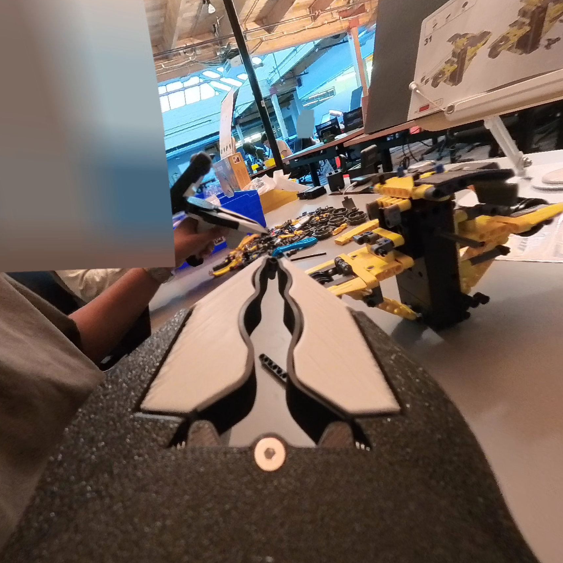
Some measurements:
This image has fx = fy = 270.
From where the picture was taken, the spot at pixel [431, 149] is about 390.6 cm away.
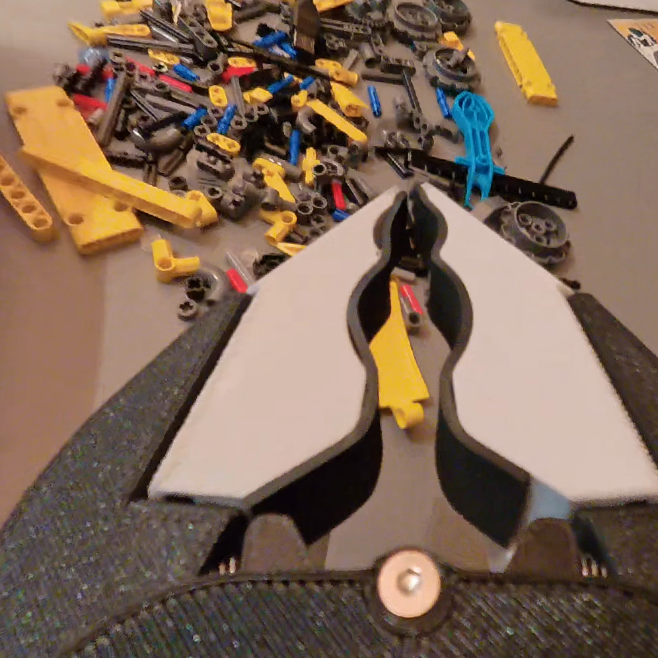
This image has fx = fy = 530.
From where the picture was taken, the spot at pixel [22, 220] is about 22.1 cm away.
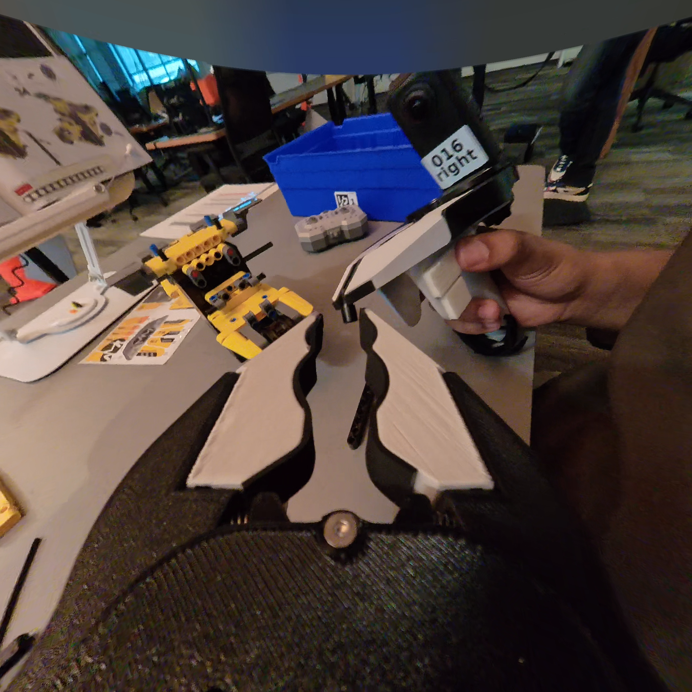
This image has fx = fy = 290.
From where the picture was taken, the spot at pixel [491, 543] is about 5.3 cm away.
